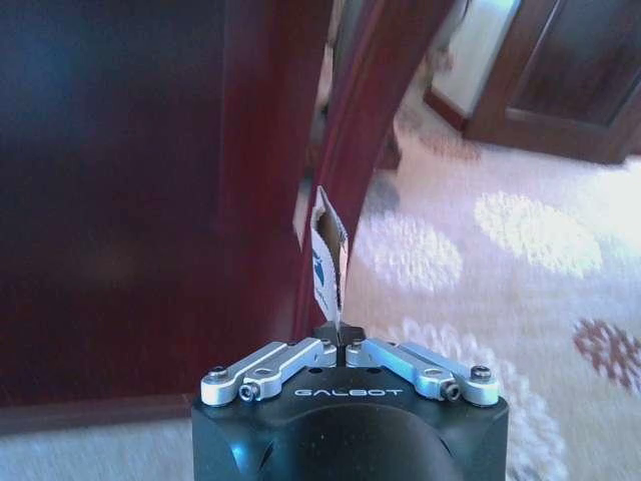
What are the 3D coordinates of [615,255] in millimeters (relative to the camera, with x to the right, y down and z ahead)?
(988, 41, 1281)

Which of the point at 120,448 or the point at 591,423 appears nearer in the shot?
the point at 120,448

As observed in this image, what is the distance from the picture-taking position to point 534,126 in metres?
1.794

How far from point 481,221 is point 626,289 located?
44.7 centimetres

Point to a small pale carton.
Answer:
(330,265)

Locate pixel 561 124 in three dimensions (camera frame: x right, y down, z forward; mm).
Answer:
(1127, -543, 1785)

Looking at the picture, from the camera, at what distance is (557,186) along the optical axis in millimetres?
1615

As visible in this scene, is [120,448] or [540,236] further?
[540,236]

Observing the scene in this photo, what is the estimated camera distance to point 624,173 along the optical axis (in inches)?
73.11

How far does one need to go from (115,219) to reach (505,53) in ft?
5.413

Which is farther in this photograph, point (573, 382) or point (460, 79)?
point (460, 79)

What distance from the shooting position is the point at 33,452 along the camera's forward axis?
1.938ft

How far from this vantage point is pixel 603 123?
1.785 metres

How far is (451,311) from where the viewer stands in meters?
0.956

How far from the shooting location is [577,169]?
1.794 metres

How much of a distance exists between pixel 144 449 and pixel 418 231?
0.893m

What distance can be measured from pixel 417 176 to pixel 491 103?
621 millimetres

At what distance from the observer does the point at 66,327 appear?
60.5cm
